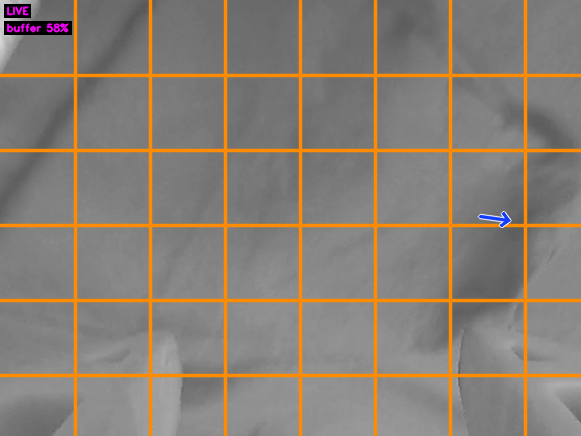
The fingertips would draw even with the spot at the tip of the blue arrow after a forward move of 10.6 centimetres.
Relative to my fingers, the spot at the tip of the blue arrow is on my right.
